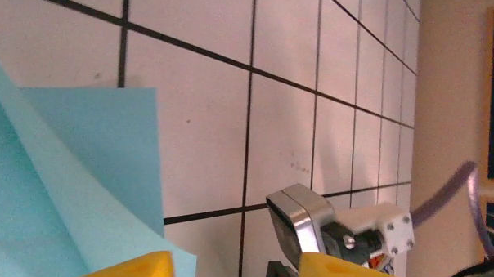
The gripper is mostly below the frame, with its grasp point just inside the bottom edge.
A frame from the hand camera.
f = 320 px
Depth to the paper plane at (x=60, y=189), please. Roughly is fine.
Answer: Around 0.14 m
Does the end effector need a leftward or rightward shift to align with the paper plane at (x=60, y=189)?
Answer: Left
